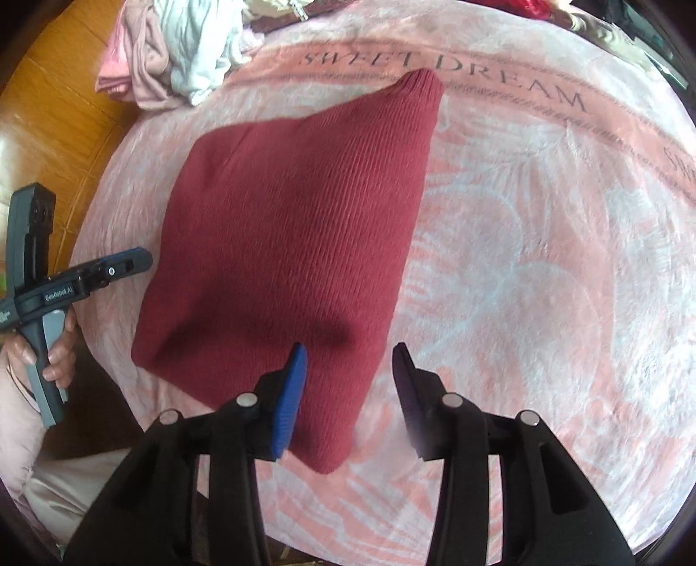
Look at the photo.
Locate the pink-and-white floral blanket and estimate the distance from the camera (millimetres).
column 544, row 270, 164 mm
